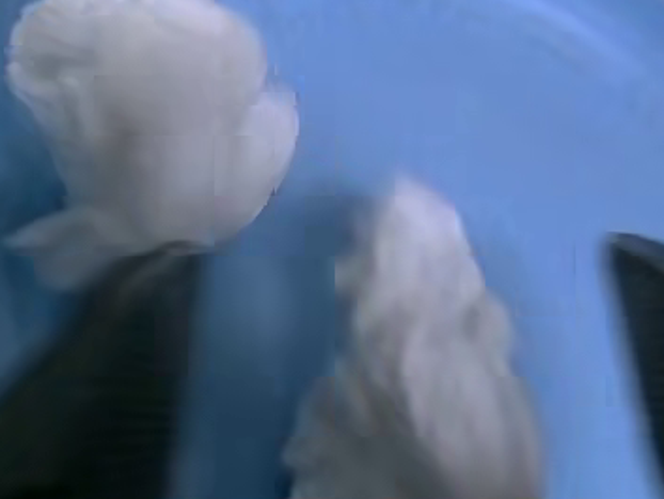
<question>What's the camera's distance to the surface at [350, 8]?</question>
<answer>18.6 cm</answer>
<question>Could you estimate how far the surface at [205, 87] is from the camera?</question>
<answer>11.1 cm</answer>
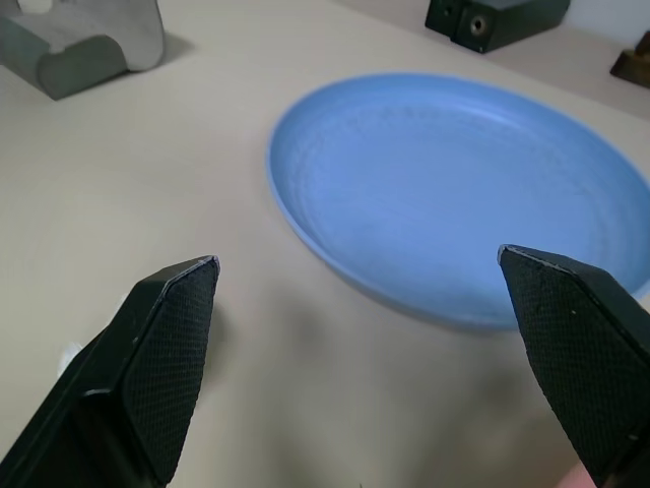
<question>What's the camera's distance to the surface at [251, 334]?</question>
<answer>15.3 cm</answer>
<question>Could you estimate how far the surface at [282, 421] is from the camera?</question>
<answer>13.2 cm</answer>
